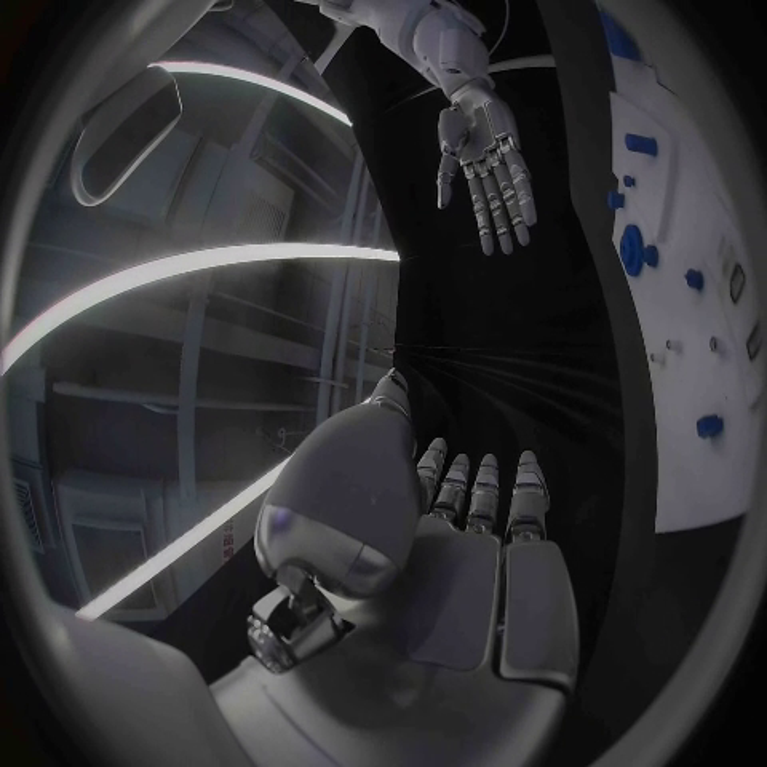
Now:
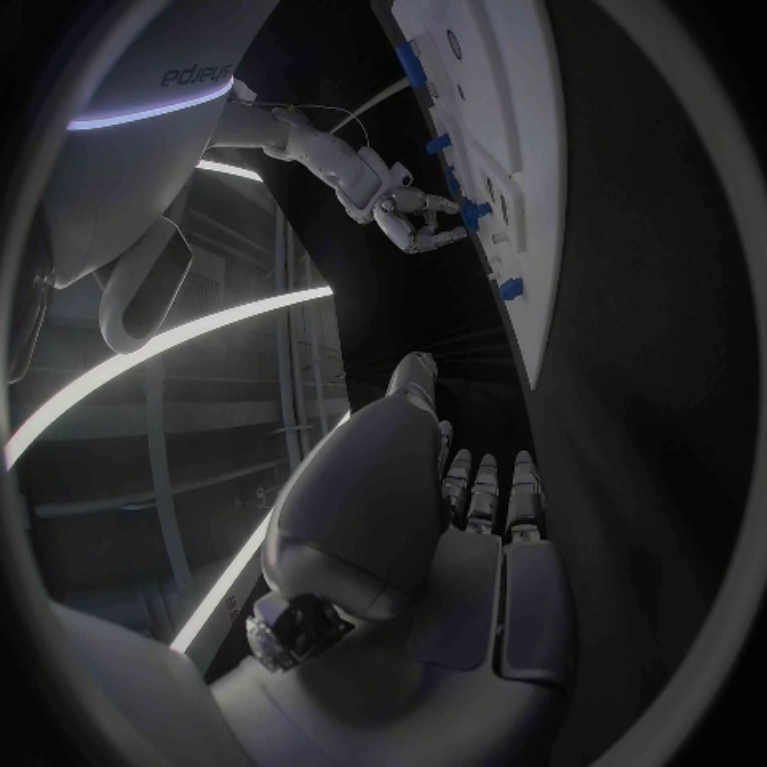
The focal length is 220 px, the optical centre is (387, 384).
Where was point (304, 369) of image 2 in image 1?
[352, 327]
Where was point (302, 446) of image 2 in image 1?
[332, 403]
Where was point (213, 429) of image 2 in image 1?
[249, 356]
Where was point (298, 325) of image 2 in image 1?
[355, 280]
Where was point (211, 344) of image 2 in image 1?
[264, 272]
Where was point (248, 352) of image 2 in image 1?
[300, 291]
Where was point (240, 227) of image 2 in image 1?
[315, 165]
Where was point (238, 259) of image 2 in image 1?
[308, 196]
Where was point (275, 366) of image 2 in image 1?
[324, 314]
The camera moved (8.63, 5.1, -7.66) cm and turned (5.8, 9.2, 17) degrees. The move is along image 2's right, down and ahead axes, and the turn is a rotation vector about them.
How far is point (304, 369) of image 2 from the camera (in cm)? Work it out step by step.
Same point in image 1: (352, 327)
Lens distortion: too large to triangulate
Depth by eye ≈ 238.7 cm
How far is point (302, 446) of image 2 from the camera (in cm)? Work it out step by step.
Same point in image 1: (332, 403)
Lens distortion: too large to triangulate
Depth by eye ≈ 215.3 cm
